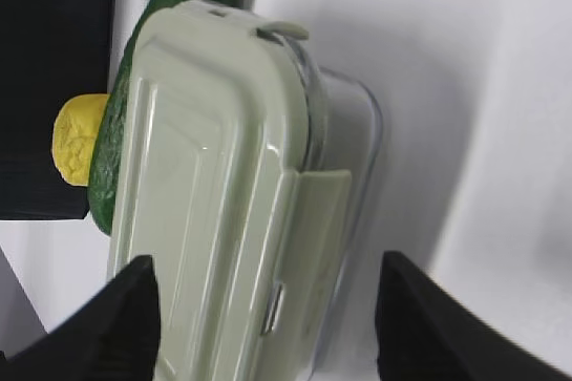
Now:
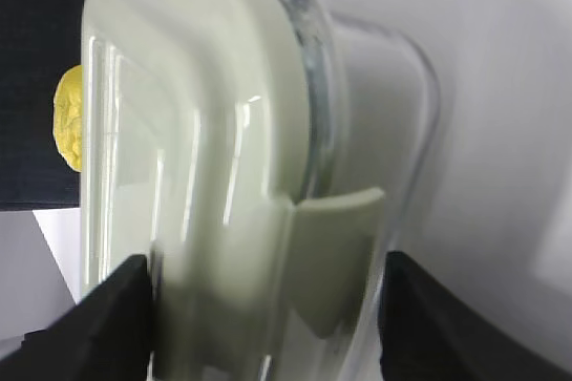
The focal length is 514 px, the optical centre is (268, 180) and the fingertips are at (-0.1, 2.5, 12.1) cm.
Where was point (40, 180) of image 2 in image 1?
[33, 191]
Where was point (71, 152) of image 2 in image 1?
[67, 167]
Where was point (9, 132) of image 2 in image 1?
[12, 149]
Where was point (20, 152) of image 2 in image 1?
[19, 167]
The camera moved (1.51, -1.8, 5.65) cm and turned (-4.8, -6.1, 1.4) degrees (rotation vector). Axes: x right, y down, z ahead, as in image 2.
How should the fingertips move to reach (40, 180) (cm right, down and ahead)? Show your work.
Match in image 1: (33, 191)
Lens distortion: small
Without the rotation = (33, 191) rotated by (4.8, 6.1, -1.4) degrees = (96, 153)
Disparity in x = 96 - 40 = 56 px
Pixels from centre = 96 - 268 = -172 px
Depth = (focal length * move right - pixels from centre * move ahead) / disparity = (514 * 1.51 - (-172) * 5.65) / 56 = (776.14 - (-971.8)) / 56 = 1747.94 / 56 = 31.2 cm
Right of the camera = (x - centre x) * depth / focal length = (40 - 268) * 31.2 / 514 = -13.8 cm
Down from the camera = (y - centre y) * depth / focal length = (180 - 180) * 31.2 / 514 = 0.0 cm
From the fingertips = (right, down, depth) - fingertips = (-13.8, 0.0, 31.2) - (-0.1, 2.5, 12.1) = (-13.7, -2.5, 19.1) cm
Between the fingers? no
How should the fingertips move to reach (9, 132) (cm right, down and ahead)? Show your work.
Match in image 1: (12, 149)
Lens distortion: small
Without the rotation = (12, 149) rotated by (4.8, 6.1, -1.4) degrees = (74, 113)
Disparity in x = 74 - 9 = 65 px
Pixels from centre = 74 - 268 = -194 px
Depth = (focal length * move right - pixels from centre * move ahead) / disparity = (514 * 1.51 - (-194) * 5.65) / 65 = (776.14 - (-1096.1)) / 65 = 1872.24 / 65 = 28.8 cm
Right of the camera: about -14.4 cm
Down from the camera: about -2.7 cm
From the fingertips = (right, down, depth) - fingertips = (-14.4, -2.7, 28.8) - (-0.1, 2.5, 12.1) = (-14.3, -5.2, 16.7) cm
Between the fingers? no
